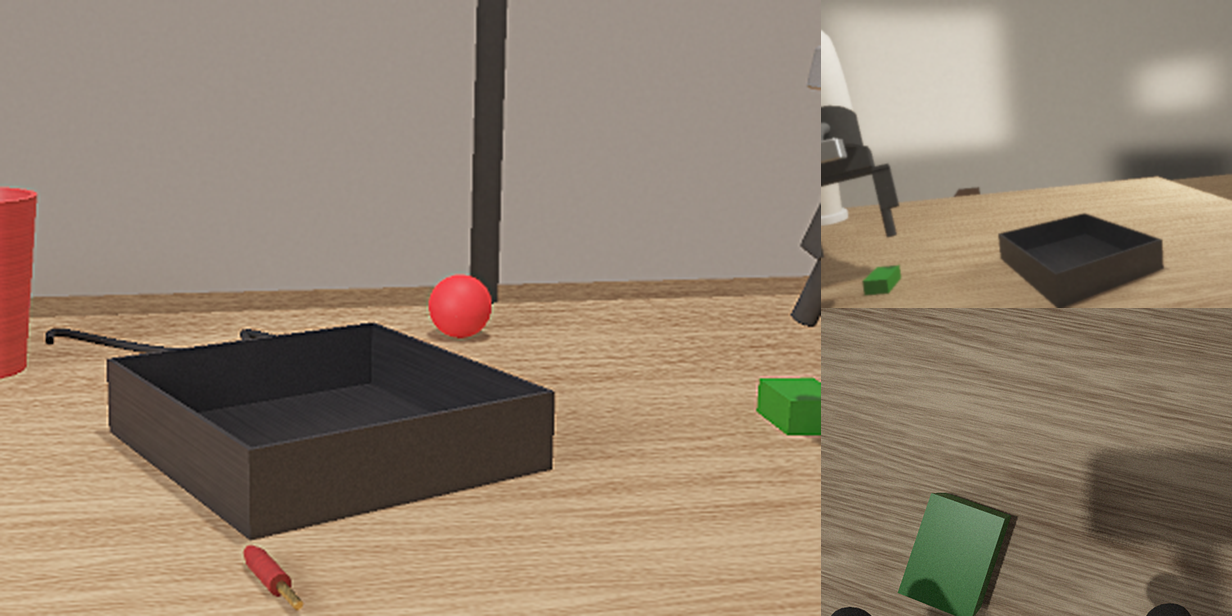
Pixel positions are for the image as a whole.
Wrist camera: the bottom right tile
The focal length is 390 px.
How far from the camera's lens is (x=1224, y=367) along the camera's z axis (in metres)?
0.17

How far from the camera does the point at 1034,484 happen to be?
16.9cm

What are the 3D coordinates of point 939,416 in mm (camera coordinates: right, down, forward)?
(-39, -21, 176)

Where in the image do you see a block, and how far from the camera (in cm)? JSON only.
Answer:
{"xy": [954, 555], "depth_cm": 15.1}

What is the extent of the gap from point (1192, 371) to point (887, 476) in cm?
14.0

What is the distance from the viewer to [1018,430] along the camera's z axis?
0.564 ft

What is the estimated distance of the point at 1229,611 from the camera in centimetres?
15.8

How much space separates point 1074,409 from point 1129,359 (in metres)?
0.03

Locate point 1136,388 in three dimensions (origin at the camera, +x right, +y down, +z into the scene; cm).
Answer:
(4.6, -3.1, 16.8)

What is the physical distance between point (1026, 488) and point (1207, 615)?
8.8 centimetres

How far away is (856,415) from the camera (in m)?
0.18

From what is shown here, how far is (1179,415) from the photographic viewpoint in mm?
166

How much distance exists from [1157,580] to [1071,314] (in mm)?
119

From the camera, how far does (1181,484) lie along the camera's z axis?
164mm

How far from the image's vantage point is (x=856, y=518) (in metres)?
0.18
